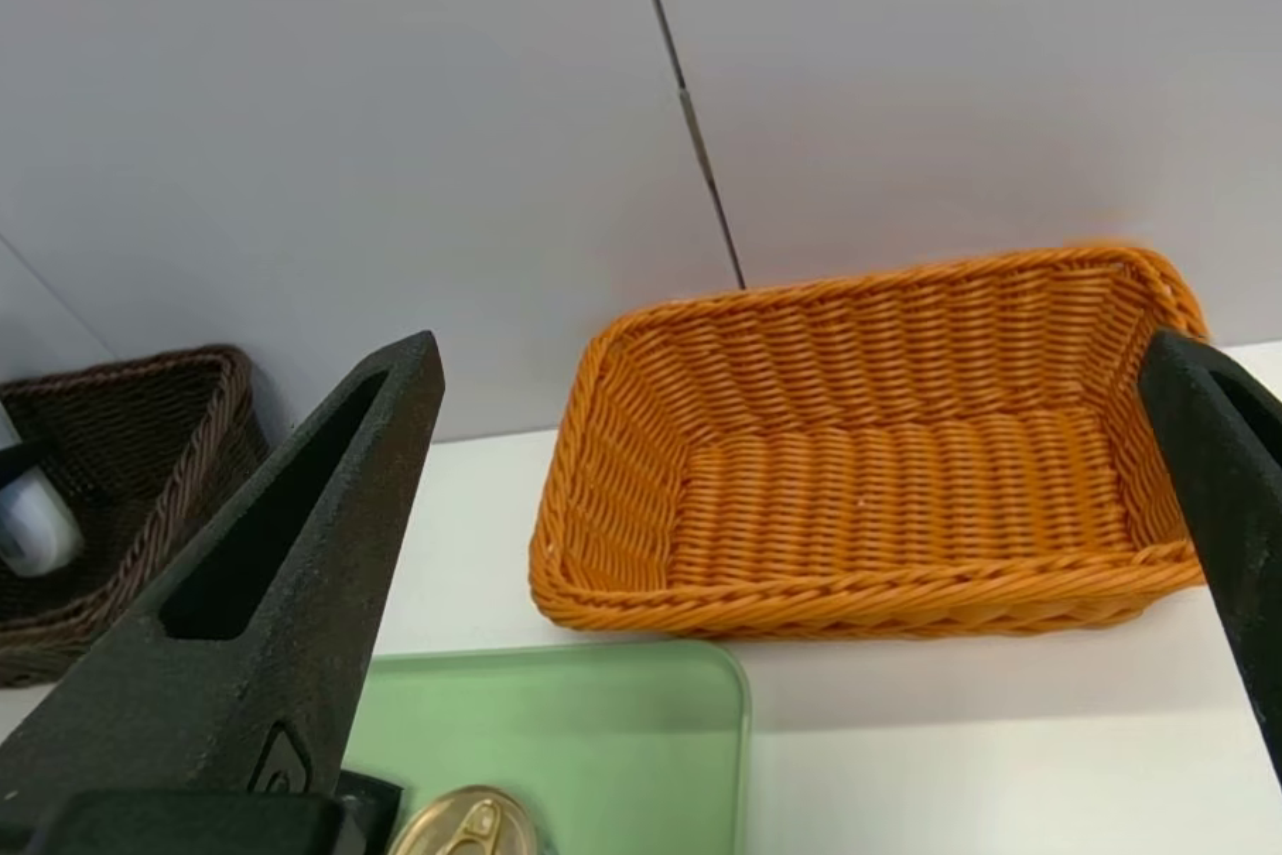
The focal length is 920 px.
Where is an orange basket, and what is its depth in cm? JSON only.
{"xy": [854, 467], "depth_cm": 49.6}
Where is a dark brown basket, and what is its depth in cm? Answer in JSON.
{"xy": [144, 427], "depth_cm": 59.1}
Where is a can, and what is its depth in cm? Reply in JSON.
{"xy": [471, 841], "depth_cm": 37.4}
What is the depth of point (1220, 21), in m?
0.381
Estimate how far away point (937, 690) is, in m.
0.410
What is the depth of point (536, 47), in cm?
41.4
